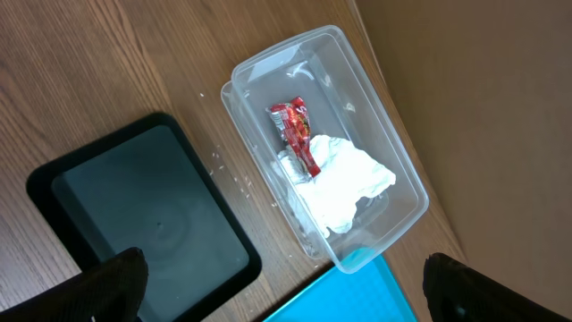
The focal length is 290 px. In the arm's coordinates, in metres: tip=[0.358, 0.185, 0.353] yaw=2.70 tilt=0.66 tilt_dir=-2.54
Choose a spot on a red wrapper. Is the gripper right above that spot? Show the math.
Red wrapper: pixel (289, 113)
Where the gripper would land: (196, 207)
Gap right in the image ~ 0.134 m
Gap up in the image ~ 0.150 m
Image right, in the arm's axes = (cos(yaw), sin(yaw)) = (cos(2.70), sin(2.70)) = (-0.904, 0.427)
Image up, in the arm's axes = (-sin(yaw), cos(yaw)) = (-0.427, -0.904)
Move = gap right * image right + gap up * image up = 0.134 * (-0.904, 0.427) + 0.150 * (-0.427, -0.904) = (-0.185, -0.078) m
Goal = tip + move = (0.358, 0.185) + (-0.185, -0.078) = (0.173, 0.107) m
Length of the move = sqrt((-0.185)**2 + (-0.078)**2) = 0.201 m
Lined up (within 0.02 m)? 0.201 >= 0.02, so no
